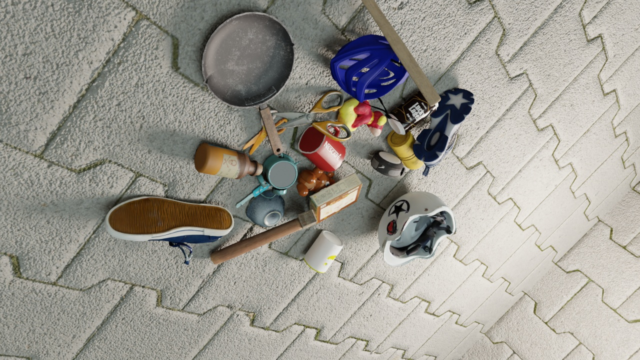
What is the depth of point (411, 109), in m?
1.218
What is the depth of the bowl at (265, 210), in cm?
121.6
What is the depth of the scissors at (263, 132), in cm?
108.1
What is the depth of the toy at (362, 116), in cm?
118.3
